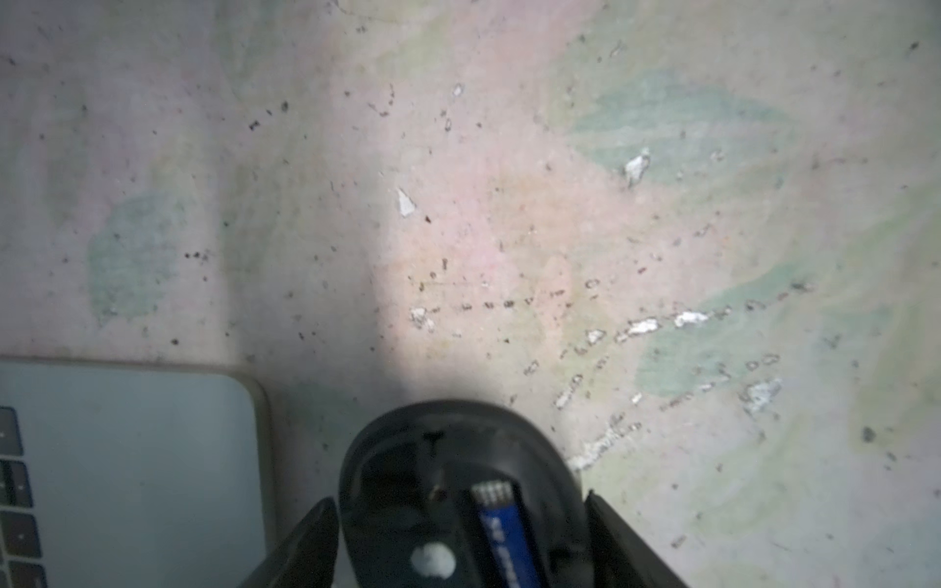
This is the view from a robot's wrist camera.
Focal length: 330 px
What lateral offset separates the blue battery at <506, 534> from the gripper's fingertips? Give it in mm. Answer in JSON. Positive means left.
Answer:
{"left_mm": -11}
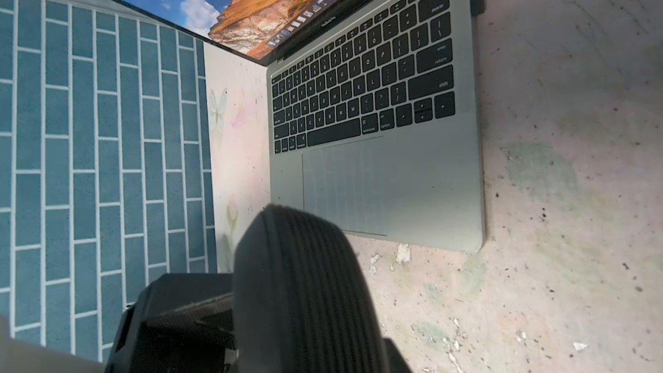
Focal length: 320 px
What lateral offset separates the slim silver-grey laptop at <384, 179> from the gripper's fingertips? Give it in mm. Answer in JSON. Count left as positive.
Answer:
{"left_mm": -65}
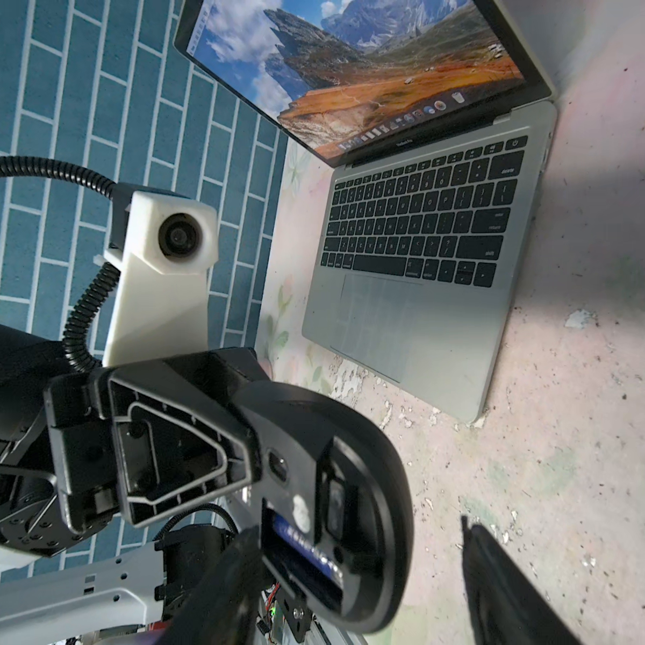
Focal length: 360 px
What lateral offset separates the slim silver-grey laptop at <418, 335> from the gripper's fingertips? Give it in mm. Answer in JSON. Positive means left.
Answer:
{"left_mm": -55}
